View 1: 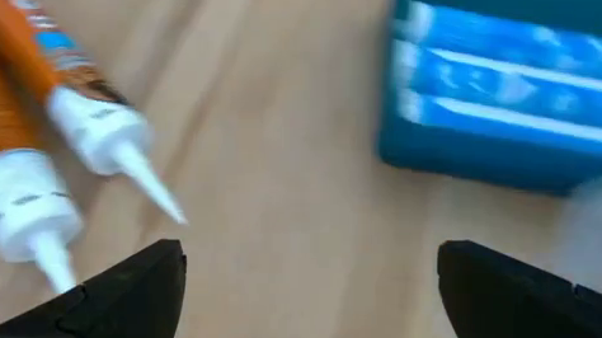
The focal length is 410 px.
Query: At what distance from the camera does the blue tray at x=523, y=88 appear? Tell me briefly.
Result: Looks like 309 mm.
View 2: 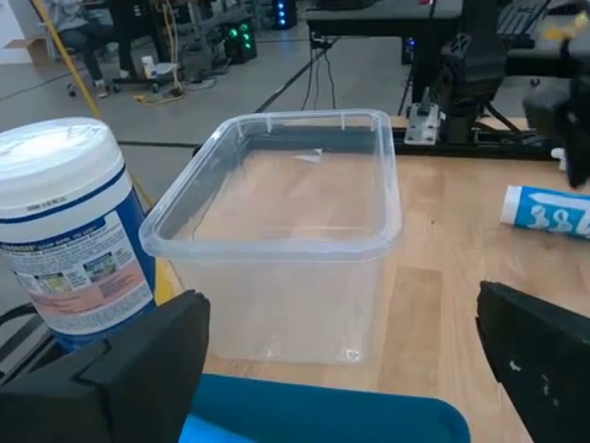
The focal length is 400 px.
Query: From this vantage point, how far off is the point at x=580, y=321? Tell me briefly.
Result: Depth: 76 mm.
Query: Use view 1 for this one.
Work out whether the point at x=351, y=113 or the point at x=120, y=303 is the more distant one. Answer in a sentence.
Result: The point at x=351, y=113, it's more distant.
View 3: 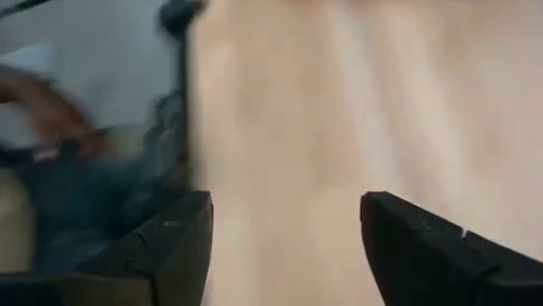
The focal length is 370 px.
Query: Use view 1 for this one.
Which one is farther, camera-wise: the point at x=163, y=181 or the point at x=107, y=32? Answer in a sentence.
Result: The point at x=107, y=32 lies farther out.
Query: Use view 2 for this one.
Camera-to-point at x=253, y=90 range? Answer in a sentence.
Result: It's 3815 mm away.
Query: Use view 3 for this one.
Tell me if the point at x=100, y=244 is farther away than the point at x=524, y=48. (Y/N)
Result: Y
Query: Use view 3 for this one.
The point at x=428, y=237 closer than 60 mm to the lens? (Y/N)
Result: N
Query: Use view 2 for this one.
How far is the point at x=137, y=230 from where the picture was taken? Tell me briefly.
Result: 318 mm or so.
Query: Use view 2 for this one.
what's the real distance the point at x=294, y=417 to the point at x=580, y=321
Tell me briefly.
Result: 242 mm
